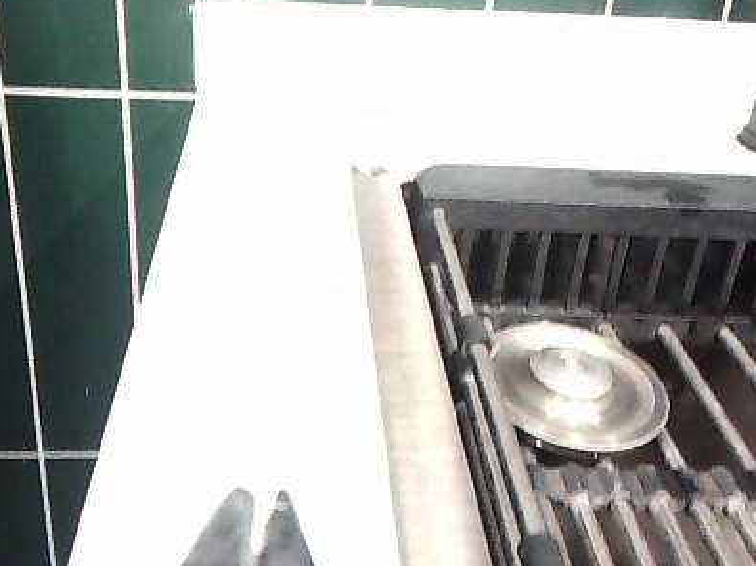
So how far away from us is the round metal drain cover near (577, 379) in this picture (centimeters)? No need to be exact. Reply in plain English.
The distance between the lens and the round metal drain cover near (577, 379) is 39 cm.
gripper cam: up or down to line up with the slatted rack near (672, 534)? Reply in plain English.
In my own camera frame, to point at the slatted rack near (672, 534) I have to go down.
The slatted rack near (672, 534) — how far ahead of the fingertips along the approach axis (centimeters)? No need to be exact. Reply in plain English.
Ignoring sideways offset, the slatted rack near (672, 534) is ahead of the fingertips along the gripper's pointing direction by 16 cm.
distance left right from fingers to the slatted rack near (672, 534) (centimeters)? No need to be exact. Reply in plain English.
To line the gripper up with the slatted rack near (672, 534), it needs to move 13 cm to the right.
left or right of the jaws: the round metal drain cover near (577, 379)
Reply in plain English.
To line up with the round metal drain cover near (577, 379), the gripper must shift right.
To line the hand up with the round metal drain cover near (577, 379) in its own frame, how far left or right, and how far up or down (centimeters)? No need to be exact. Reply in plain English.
To center the round metal drain cover near (577, 379) on the tool axis, the gripper moves 11 cm to the right and 19 cm down.
